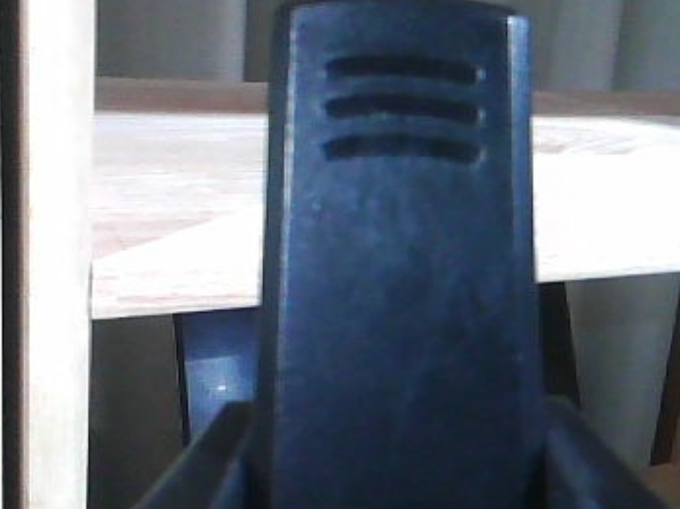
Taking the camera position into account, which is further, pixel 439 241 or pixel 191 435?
pixel 191 435

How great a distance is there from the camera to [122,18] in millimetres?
629

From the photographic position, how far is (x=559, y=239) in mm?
349

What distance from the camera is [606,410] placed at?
903mm

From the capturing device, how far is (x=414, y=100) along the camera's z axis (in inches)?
4.11

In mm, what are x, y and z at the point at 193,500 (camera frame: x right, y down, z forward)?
(-14, 23, 95)

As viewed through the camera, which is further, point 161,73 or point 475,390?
point 161,73

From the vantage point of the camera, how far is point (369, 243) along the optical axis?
10.3 cm

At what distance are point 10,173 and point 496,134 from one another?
192 millimetres

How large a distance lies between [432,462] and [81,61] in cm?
18.5

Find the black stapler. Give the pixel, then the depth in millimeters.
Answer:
(396, 325), 102 millimeters

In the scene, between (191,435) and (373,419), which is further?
(191,435)

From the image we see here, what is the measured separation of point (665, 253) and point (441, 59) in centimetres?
29.0

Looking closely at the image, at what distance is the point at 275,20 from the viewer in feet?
0.354

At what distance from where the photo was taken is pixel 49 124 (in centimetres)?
25.6

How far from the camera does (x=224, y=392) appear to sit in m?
0.581

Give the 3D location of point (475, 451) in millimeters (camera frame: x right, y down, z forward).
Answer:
(14, 20, 101)

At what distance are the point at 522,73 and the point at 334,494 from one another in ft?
0.163
